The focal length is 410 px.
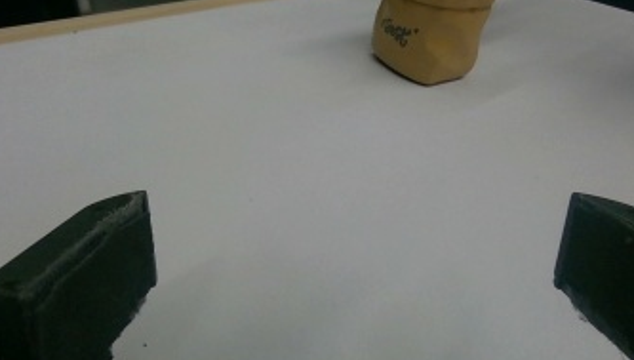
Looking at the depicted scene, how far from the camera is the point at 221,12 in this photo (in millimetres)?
400

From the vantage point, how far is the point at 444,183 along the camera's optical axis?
22.9 centimetres

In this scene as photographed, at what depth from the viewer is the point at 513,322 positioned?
16.5cm

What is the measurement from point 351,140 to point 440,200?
6.7 centimetres

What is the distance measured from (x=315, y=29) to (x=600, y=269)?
1.166 feet

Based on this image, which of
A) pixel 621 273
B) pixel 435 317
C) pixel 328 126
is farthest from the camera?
pixel 328 126

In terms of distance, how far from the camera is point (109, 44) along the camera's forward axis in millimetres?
326

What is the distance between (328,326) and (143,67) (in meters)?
0.24

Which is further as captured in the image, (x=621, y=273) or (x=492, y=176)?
(x=492, y=176)

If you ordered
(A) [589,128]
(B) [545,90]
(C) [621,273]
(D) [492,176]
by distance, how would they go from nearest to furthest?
1. (C) [621,273]
2. (D) [492,176]
3. (A) [589,128]
4. (B) [545,90]

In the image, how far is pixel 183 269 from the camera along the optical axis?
171 millimetres

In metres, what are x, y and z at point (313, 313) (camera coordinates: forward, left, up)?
(0.161, 0.002, -0.052)

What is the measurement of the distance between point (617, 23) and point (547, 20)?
0.305ft

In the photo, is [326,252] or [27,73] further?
[27,73]

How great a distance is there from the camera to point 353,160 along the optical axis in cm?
23.8

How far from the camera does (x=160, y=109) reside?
0.26 meters

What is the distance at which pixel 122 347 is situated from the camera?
14.3 cm

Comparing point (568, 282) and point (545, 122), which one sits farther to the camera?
point (545, 122)

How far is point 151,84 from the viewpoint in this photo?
0.931ft

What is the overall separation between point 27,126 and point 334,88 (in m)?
0.19

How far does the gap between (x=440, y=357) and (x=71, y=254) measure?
5.22 inches

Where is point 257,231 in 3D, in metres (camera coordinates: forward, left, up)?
(0.191, 0.027, -0.024)

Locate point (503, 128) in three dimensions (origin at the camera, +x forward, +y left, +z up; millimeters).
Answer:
(280, -127, 35)
